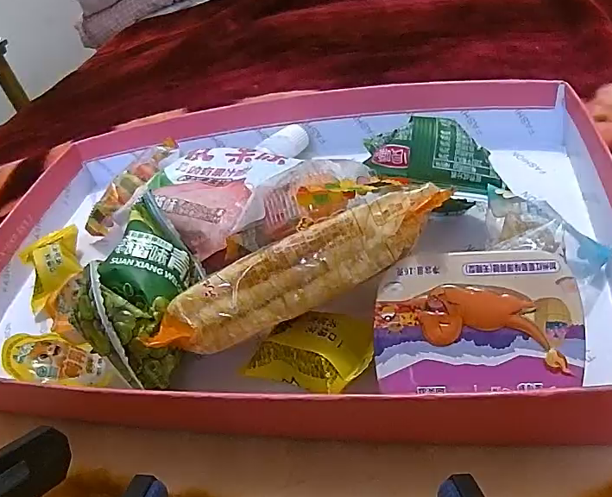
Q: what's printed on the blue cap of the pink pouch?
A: the cap is white, not blue
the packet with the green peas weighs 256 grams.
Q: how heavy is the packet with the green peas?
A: 256 grams
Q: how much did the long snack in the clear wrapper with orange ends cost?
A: can't tell its price from the photo.
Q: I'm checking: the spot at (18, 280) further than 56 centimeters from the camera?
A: No.
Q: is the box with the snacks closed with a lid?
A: no, it's open and you can see everything inside.
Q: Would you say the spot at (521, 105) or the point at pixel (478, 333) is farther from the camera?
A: The spot at (521, 105).
